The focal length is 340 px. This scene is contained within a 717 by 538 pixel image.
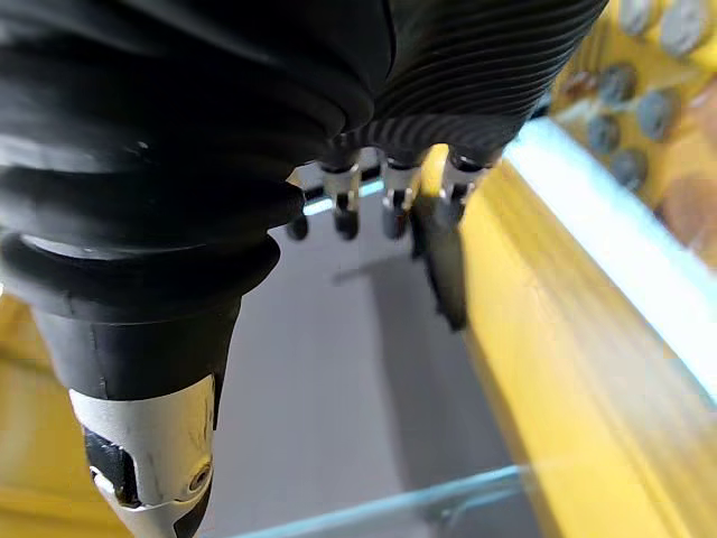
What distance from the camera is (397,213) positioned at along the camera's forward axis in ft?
0.598

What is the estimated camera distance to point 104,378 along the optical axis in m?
0.063

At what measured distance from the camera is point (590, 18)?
0.067 m

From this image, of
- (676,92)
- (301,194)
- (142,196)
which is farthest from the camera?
(676,92)

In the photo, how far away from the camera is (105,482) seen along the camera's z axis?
78mm

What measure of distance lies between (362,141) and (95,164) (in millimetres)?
70

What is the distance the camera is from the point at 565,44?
6.8cm

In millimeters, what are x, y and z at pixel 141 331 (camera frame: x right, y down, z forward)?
(-37, 9, 60)

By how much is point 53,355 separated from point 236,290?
1.42 inches

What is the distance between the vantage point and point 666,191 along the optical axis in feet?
2.165

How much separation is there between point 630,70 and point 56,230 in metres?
0.949

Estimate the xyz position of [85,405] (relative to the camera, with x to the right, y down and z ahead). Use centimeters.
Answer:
(-5.2, 2.4, 6.7)

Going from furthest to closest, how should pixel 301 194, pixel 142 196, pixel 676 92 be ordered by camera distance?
pixel 676 92, pixel 301 194, pixel 142 196

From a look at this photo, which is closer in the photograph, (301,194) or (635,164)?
(301,194)

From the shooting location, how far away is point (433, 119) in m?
0.086

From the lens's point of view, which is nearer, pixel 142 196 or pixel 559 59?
pixel 142 196

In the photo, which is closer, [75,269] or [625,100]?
[75,269]

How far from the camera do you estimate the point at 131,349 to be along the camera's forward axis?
61mm

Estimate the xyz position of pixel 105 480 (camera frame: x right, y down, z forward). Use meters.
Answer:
(-0.056, 0.045, 0.077)

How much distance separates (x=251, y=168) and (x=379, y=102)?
3.7 cm

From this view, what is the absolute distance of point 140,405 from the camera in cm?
6.9
